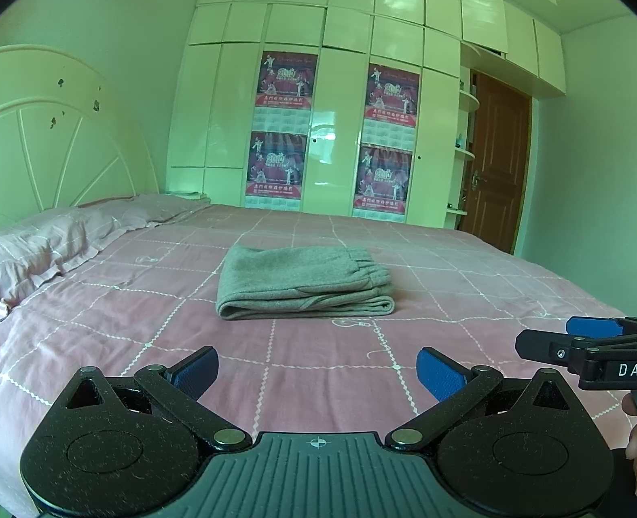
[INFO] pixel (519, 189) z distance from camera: 2.59 metres
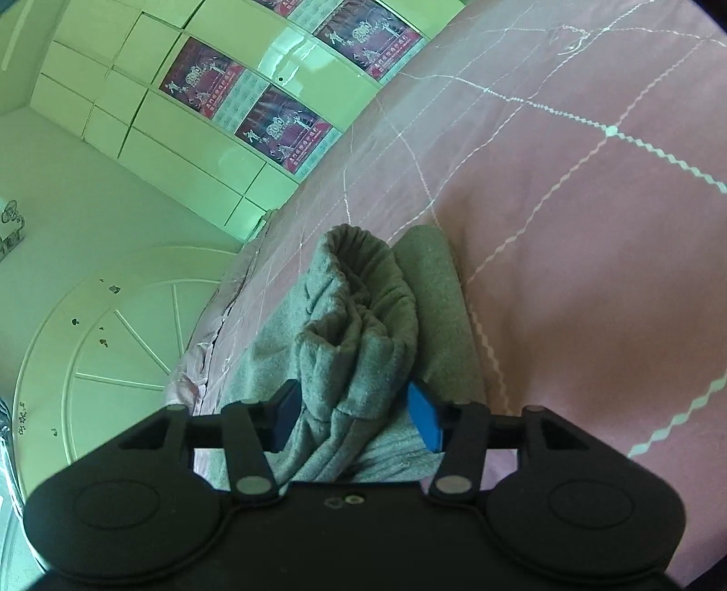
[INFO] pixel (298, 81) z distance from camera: 1.58 metres
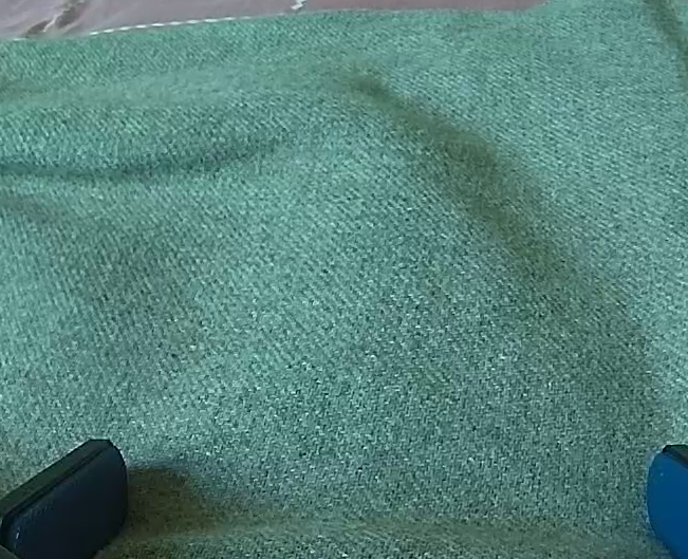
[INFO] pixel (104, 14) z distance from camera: 0.41 metres
